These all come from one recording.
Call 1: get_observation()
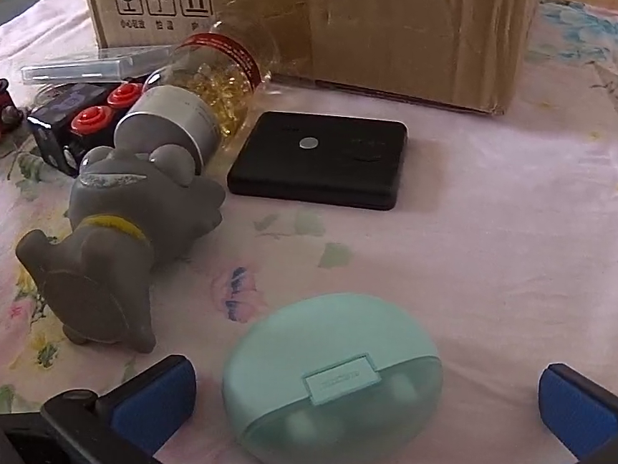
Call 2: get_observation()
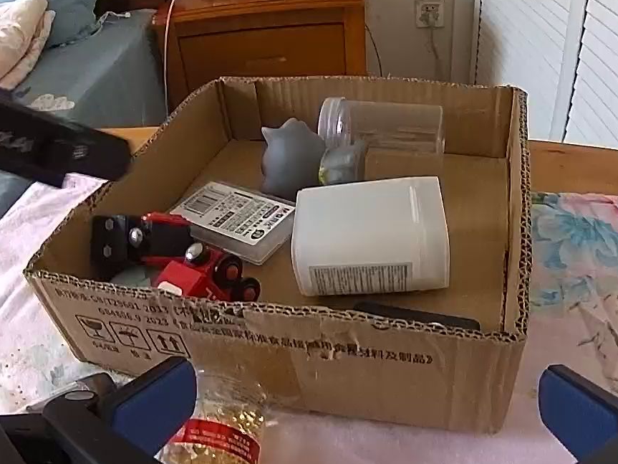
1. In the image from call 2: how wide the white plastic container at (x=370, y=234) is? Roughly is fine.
8cm
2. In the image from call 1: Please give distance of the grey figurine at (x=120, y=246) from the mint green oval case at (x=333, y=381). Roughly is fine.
7cm
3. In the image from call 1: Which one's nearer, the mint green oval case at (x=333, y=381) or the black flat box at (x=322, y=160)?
The mint green oval case
